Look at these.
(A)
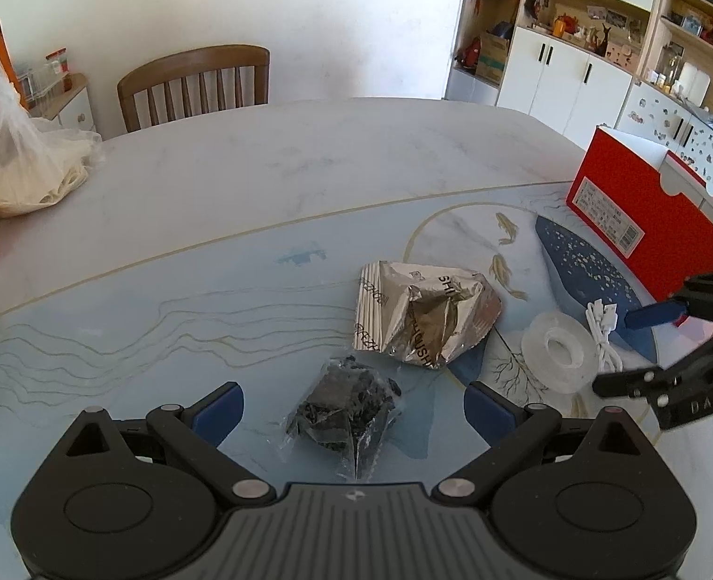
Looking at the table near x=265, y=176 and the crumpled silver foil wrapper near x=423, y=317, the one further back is the table.
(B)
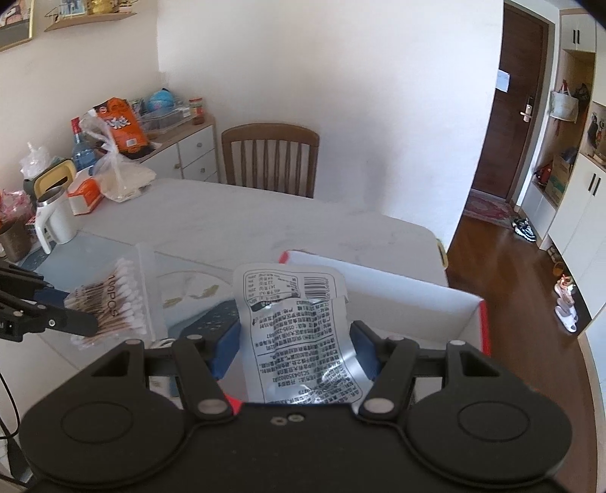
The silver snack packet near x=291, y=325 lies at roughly 12.5 cm from the camera.
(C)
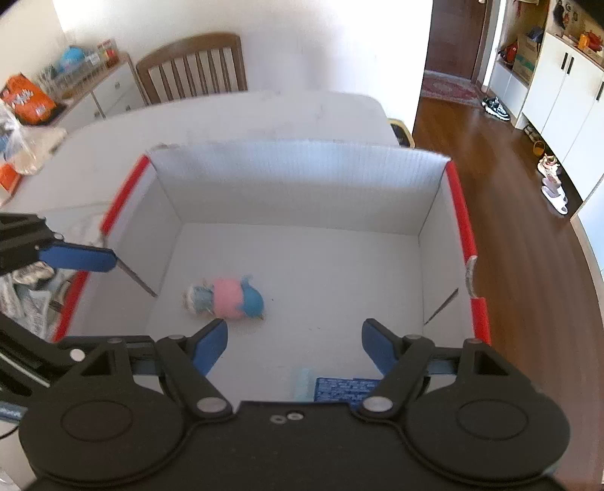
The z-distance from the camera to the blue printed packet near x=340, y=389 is 17.9 cm.
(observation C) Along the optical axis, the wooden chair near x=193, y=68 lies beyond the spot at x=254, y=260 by 58.6 cm.
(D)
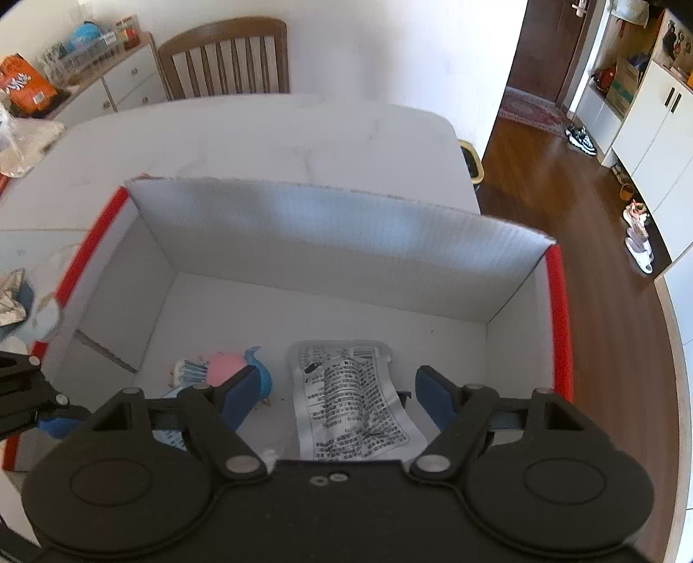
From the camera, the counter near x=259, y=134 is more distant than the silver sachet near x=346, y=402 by 17.2 cm.
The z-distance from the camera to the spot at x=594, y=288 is 109.7 cm.
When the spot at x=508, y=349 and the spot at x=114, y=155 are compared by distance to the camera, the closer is the spot at x=508, y=349.
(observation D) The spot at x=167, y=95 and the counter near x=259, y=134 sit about 98.6 cm from each other.
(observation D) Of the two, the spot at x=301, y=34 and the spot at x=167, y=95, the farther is the spot at x=167, y=95.
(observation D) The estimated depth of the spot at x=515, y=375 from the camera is 16.2 cm.
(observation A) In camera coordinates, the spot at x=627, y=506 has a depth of 4.2 cm.
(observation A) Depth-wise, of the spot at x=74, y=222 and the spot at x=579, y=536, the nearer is the spot at x=579, y=536.
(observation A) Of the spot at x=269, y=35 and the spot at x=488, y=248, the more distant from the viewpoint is the spot at x=269, y=35.
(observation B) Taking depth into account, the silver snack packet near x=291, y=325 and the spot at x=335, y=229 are 44.9 cm apart.
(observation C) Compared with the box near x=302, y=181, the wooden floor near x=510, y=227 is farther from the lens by 92.2 cm.
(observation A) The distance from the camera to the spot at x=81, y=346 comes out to 18.1 cm.
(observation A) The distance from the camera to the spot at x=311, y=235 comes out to 26.9 cm.
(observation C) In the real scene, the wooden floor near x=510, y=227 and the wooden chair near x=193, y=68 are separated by 163.5 cm, point to point.
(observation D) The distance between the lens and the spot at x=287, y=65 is 79.6 cm.
